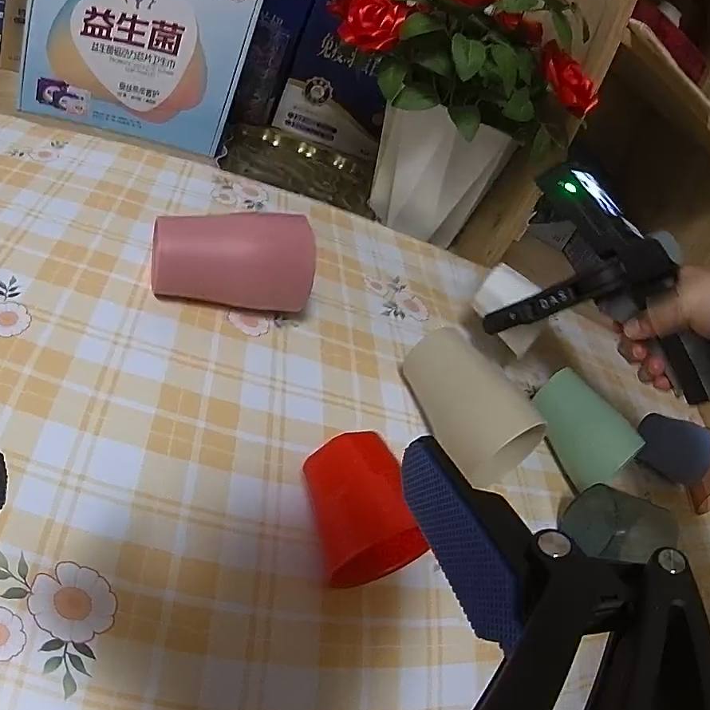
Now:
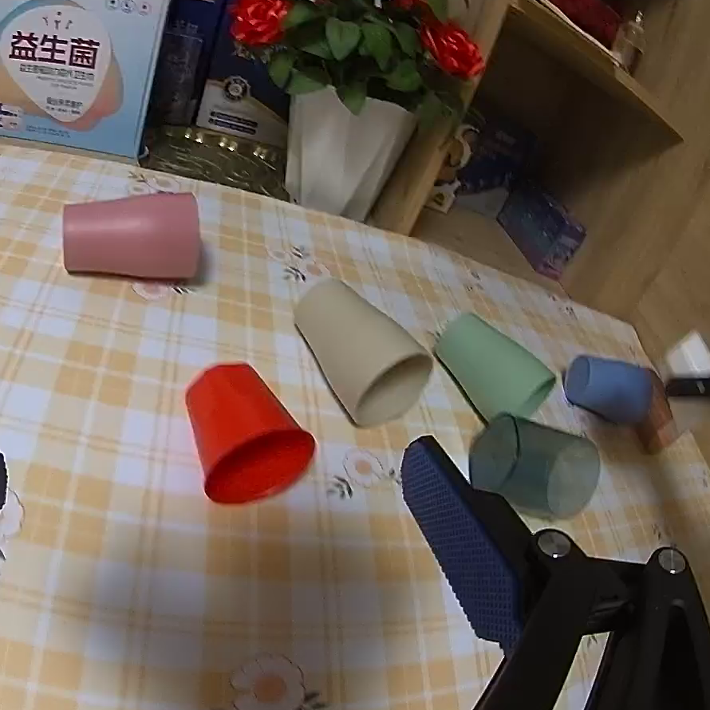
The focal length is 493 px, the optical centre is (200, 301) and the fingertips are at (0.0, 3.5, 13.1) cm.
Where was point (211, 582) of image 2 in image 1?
[324, 675]
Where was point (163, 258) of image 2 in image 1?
[269, 289]
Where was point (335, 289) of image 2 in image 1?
[453, 340]
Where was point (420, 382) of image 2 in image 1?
[529, 447]
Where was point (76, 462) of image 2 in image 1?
[177, 541]
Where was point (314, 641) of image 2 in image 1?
out of view
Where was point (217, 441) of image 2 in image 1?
[352, 531]
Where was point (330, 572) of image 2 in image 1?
[435, 655]
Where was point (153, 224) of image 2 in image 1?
[261, 249]
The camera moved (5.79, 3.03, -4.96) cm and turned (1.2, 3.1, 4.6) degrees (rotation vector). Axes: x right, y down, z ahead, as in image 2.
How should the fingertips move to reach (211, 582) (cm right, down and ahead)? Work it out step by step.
Match in image 1: (324, 675)
Lens distortion: too large to triangulate
Depth ≈ 22.9 cm
Right of the camera ≈ 0.6 cm
Down from the camera ≈ 14.8 cm
Offset = (right, down, depth) - fingertips = (0.6, 14.8, 22.9) - (0.0, 3.5, 13.1) = (0.6, 11.3, 9.8) cm
Between the fingers? no
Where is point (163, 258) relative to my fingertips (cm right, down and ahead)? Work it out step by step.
Match in image 1: (269, 289)
Lens distortion: small
With the camera's turn undone = (269, 289) rotated by (-1.2, -3.1, -4.6) degrees = (241, 295)
Shift in x = 241 - 163 = 78 px
Pixels from centre = 241 - 200 = 41 px
Depth = (focal length * move right - pixels from centre * move ahead) / shift = (493 * 5.79 - 41 * (-4.96)) / 78 = (2854.47 - (-203.36)) / 78 = 3057.83 / 78 = 39.2 cm
Right of the camera = (x - centre x) * depth / focal length = (163 - 200) * 39.2 / 493 = -2.9 cm
Down from the camera = (y - centre y) * depth / focal length = (258 - 301) * 39.2 / 493 = -3.4 cm
Offset = (right, down, depth) - fingertips = (-2.9, -3.4, 39.2) - (0.0, 3.5, 13.1) = (-2.9, -6.9, 26.1) cm
Between the fingers? no
